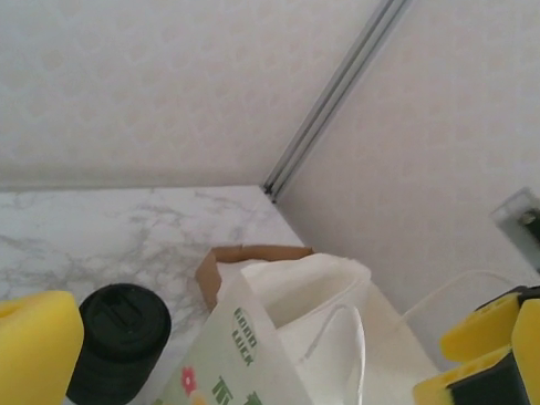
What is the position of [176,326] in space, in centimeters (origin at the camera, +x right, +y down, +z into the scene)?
(-11.7, 15.7, 56.2)

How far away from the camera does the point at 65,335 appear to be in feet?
0.31

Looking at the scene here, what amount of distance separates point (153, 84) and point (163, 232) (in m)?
0.22

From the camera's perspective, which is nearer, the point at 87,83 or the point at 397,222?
the point at 87,83

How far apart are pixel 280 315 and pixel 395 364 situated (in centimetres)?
12.6

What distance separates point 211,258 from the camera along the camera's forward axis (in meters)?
0.60

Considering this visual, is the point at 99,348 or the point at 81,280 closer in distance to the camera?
the point at 99,348

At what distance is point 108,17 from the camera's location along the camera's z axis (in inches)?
19.99

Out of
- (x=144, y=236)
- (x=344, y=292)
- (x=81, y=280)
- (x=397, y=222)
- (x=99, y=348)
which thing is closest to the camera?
(x=344, y=292)

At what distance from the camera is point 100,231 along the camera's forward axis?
616mm

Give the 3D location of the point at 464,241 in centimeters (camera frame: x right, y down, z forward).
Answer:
(32.1, 6.5, 70.0)

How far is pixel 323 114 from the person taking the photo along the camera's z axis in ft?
2.82

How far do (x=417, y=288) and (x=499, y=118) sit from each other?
12.53 inches

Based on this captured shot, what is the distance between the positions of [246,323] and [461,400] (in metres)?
0.14

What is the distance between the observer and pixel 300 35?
0.70m

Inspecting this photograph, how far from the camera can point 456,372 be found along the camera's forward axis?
0.22m

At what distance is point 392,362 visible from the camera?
0.37 m

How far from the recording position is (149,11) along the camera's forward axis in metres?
0.53

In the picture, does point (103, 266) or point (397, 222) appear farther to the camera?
point (397, 222)

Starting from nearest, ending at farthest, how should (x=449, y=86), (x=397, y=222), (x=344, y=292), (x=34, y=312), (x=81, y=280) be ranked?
(x=34, y=312)
(x=344, y=292)
(x=81, y=280)
(x=449, y=86)
(x=397, y=222)

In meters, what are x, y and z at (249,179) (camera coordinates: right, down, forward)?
(-0.043, -0.049, 0.935)

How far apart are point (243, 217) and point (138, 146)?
0.23m

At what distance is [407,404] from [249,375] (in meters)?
0.16
